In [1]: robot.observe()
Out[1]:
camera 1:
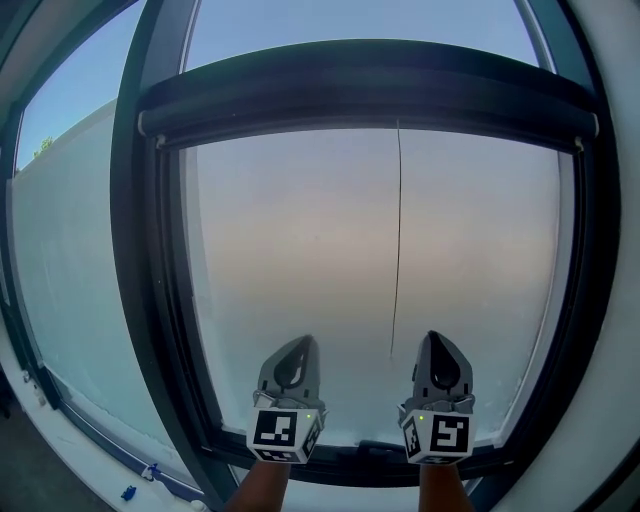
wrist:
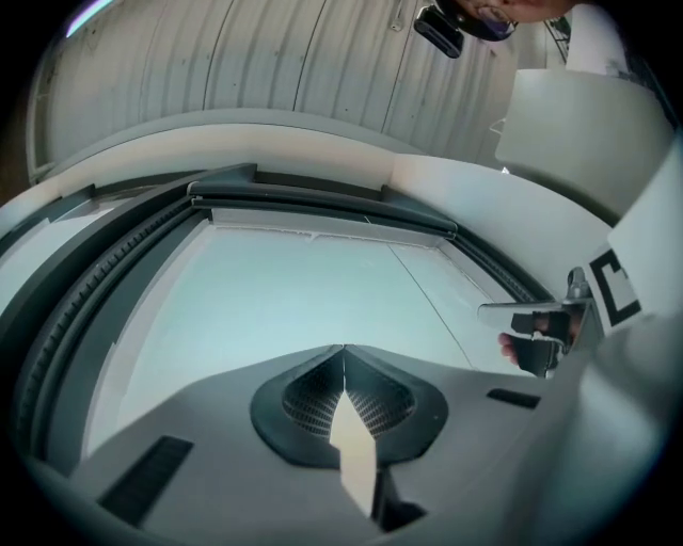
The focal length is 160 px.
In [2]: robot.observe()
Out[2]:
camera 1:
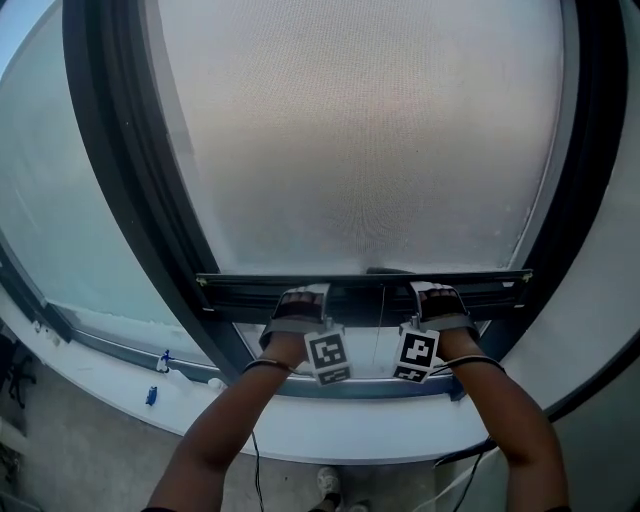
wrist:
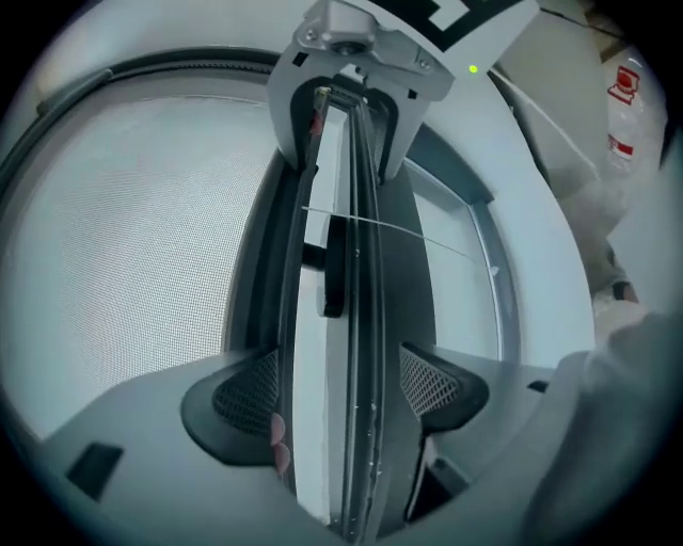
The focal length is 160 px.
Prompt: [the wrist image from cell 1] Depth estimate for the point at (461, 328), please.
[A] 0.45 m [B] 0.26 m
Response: B

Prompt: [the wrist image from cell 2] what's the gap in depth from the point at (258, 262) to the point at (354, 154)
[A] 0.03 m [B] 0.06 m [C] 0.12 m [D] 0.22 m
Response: C

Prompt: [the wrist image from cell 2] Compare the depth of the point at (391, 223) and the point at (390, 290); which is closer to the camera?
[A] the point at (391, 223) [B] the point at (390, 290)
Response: B

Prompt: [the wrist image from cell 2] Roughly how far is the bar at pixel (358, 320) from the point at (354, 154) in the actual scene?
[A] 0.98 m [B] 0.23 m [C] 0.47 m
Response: B

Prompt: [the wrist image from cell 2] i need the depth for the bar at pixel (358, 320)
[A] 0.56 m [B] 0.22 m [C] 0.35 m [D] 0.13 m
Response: D

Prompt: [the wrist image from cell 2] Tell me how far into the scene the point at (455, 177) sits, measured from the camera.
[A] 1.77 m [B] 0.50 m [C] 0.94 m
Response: B

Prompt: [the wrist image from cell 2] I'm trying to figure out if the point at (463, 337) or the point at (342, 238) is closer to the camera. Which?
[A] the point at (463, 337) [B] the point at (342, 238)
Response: B

